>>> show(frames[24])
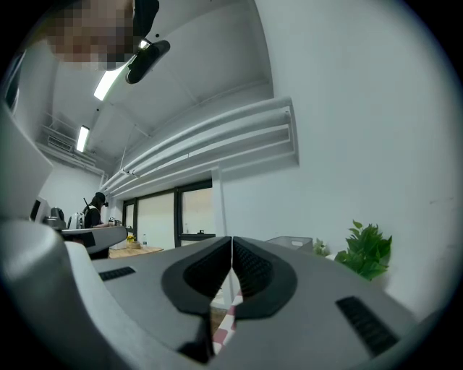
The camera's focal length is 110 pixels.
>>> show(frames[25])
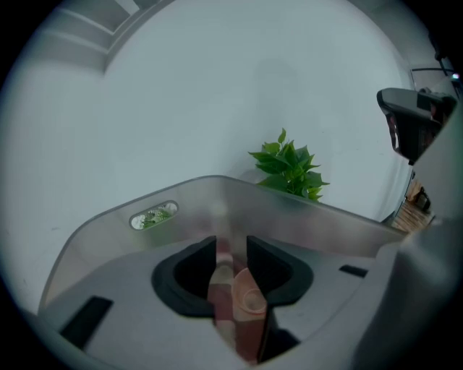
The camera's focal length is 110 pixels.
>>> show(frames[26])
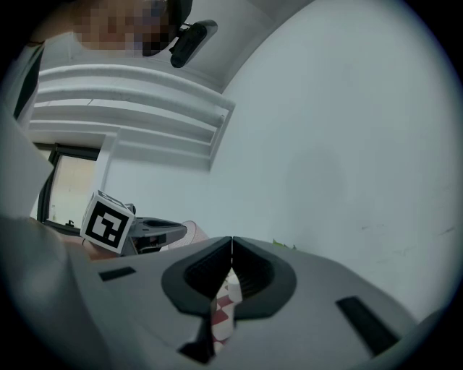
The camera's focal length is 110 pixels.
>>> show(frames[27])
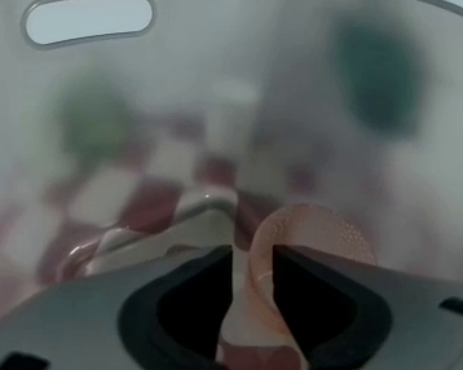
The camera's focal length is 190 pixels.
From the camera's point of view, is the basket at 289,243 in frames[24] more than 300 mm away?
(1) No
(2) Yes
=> 2
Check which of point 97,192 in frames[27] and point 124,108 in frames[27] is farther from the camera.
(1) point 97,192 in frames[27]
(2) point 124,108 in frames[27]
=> 1
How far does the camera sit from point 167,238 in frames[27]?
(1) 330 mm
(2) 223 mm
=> 2
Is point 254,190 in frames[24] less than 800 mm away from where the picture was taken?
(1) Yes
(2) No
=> 2
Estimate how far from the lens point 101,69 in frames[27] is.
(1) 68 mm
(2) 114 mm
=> 2
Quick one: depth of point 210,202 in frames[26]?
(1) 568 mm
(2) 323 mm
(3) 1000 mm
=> 3
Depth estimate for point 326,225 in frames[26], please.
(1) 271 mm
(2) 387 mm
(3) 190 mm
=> 1
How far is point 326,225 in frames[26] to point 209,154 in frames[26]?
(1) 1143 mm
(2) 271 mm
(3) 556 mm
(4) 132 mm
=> 1
